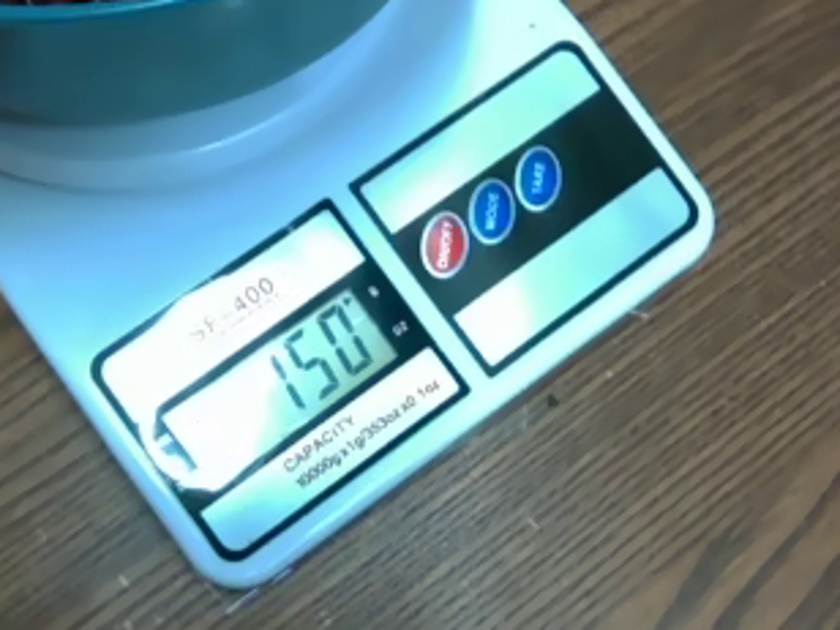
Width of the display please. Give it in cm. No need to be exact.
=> 2 cm
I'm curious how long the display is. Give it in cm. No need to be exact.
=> 5 cm
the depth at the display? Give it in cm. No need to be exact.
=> 20 cm
